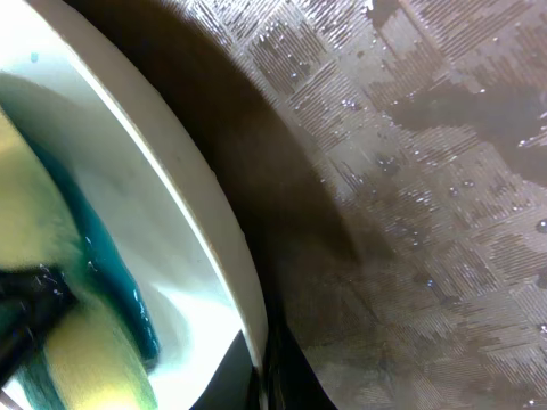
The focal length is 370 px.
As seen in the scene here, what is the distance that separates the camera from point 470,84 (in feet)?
0.179

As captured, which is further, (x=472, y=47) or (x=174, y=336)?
(x=174, y=336)

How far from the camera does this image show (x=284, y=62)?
0.212 feet

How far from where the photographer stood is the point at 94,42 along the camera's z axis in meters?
0.066

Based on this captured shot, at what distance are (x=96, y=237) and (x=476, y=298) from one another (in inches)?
3.97

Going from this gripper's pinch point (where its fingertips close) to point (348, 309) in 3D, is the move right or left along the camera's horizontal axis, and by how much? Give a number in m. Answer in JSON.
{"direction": "right", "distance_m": 0.019}

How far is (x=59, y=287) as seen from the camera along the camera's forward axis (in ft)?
0.365

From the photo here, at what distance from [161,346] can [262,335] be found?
2.34 inches

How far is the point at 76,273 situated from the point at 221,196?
0.067 m

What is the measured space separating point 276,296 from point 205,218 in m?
0.033

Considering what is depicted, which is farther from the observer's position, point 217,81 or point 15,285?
point 15,285

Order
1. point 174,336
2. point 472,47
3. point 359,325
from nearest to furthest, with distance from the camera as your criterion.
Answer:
point 472,47
point 359,325
point 174,336

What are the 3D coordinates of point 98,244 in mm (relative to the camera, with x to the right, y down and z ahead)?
(-54, 12, 112)

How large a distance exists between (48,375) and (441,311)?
4.69 inches

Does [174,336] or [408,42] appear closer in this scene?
[408,42]

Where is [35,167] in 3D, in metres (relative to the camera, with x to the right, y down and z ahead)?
(-0.070, -0.011, 0.106)

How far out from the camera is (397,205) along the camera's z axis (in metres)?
0.068

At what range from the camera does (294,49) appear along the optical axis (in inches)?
2.49

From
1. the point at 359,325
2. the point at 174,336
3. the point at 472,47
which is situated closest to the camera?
the point at 472,47

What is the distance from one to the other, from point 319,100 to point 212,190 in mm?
27

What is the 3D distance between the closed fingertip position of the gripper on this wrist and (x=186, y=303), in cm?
2.6

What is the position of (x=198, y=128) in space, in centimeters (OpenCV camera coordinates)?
(-1.6, -1.6, 7.9)

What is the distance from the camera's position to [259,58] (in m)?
0.066

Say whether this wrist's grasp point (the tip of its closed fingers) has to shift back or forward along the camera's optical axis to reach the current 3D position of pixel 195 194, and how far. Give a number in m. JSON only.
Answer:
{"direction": "back", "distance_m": 0.026}

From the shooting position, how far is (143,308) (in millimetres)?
116

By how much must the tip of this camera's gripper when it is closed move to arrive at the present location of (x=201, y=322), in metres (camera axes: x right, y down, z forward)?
(-0.018, 0.000, 0.011)

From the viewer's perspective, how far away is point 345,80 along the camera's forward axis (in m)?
0.062
